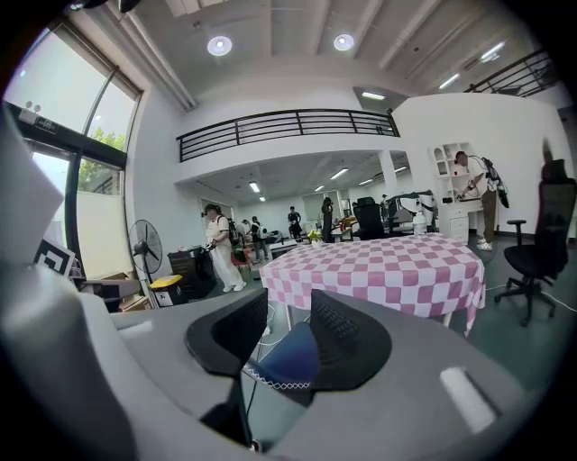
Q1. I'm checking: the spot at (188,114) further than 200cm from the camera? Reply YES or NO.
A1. YES

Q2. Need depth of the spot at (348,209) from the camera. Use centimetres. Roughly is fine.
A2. 557cm

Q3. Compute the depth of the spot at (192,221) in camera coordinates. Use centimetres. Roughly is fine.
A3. 312cm

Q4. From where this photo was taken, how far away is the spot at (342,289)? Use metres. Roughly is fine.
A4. 0.57m

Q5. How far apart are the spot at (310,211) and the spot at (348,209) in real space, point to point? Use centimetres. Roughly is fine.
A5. 166cm

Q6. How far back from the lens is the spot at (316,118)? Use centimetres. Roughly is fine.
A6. 290cm

